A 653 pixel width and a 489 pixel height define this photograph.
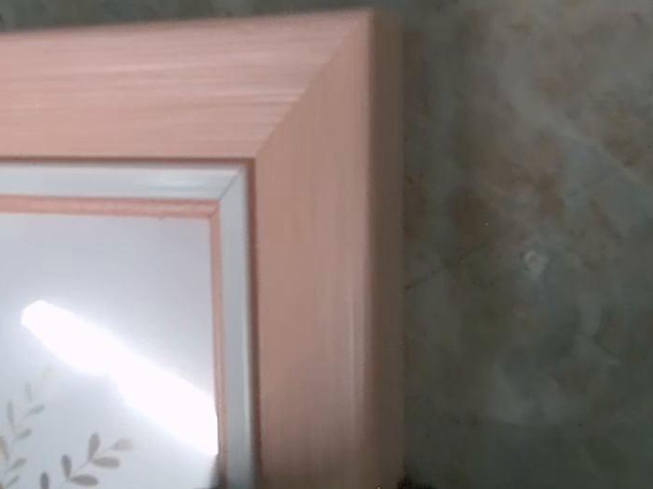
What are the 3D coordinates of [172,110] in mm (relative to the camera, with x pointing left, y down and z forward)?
(19, -16, 78)

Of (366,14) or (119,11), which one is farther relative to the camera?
(119,11)

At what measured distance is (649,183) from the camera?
0.275ft

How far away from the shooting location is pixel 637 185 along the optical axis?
84 millimetres

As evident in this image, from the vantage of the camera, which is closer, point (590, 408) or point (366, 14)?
point (366, 14)

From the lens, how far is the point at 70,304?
3.82 inches

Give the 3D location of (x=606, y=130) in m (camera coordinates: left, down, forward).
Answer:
(-0.036, -0.014, 0.084)

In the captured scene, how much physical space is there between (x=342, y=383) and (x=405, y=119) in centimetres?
3.5

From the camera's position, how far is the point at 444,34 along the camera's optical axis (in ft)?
0.281

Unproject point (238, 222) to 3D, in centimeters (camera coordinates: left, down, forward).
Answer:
(1.1, -0.3, 7.8)

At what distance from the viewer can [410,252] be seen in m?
0.093

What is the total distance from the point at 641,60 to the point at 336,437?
5.8 cm

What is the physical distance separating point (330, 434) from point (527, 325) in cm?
3.1

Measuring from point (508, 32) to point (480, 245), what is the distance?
27mm

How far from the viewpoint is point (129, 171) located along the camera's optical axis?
8.1 centimetres

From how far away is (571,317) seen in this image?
0.090m

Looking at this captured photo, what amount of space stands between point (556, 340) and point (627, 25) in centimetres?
4.0

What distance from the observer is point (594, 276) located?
8.8 cm

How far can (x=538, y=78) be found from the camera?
8.4 cm

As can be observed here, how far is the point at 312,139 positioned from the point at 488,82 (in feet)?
0.090
